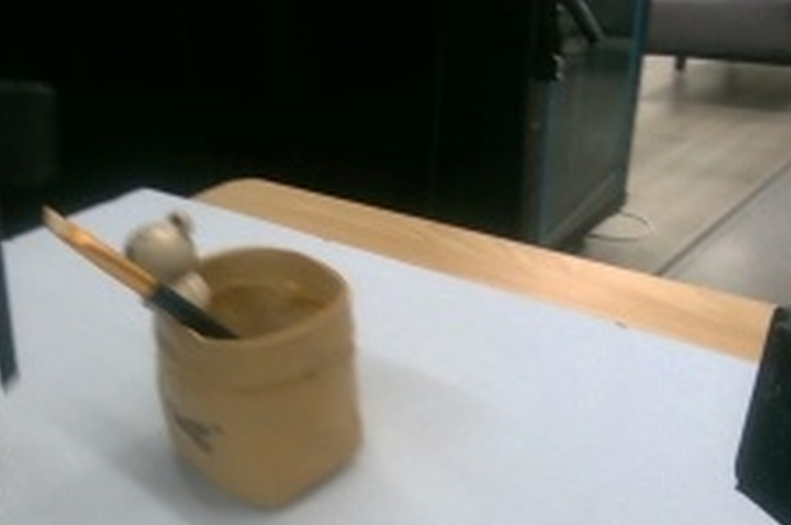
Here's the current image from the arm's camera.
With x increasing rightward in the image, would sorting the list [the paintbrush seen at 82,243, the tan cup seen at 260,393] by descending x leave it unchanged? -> no
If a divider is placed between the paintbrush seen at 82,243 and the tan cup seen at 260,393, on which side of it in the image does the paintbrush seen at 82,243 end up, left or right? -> left
